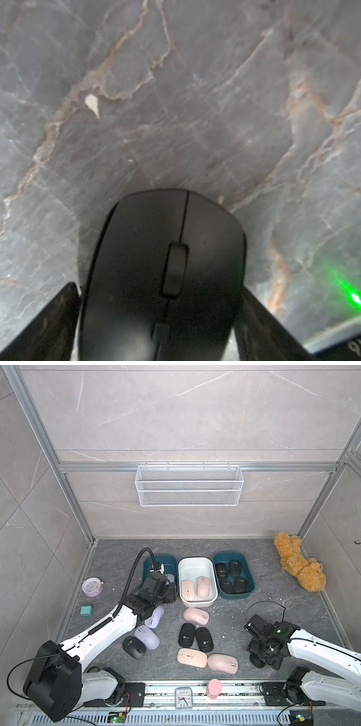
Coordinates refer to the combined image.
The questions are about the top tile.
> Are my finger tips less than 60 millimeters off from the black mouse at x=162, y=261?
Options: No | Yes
Yes
